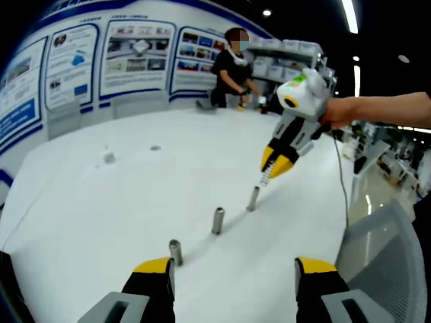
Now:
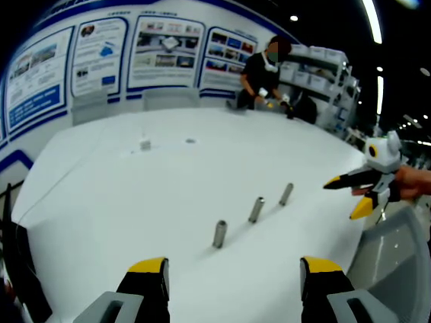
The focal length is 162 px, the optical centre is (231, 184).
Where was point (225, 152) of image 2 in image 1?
[190, 157]
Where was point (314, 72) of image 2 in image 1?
[289, 66]
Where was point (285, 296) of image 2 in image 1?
[255, 312]
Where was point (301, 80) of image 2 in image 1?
[275, 74]
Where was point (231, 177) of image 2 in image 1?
[194, 184]
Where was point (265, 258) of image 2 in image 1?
[230, 273]
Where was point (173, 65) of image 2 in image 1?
[145, 68]
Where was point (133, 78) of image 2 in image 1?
[105, 86]
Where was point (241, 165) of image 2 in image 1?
[206, 170]
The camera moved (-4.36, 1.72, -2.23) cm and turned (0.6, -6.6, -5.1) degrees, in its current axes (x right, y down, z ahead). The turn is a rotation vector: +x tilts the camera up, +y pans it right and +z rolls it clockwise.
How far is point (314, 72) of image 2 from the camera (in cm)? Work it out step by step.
In image 1: (289, 66)
Lens distortion: too large to triangulate
Depth by eye ≈ 270.7 cm
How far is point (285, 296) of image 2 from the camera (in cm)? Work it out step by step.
In image 1: (255, 312)
Lens distortion: too large to triangulate
Depth by eye ≈ 18.9 cm
